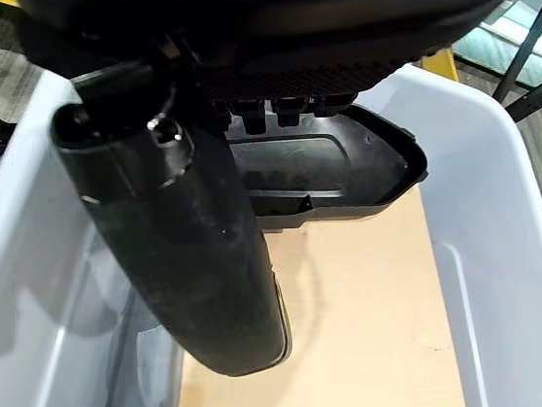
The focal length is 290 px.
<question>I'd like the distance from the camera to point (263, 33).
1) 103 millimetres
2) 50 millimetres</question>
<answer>2</answer>
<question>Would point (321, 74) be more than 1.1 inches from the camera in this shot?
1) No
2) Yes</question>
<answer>2</answer>
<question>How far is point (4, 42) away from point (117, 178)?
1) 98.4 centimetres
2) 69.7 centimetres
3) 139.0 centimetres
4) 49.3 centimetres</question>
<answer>1</answer>
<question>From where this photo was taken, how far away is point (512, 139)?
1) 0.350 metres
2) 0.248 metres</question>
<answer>2</answer>
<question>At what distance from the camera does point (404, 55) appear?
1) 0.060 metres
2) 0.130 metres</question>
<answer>1</answer>
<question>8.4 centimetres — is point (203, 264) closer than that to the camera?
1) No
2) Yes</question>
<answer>2</answer>
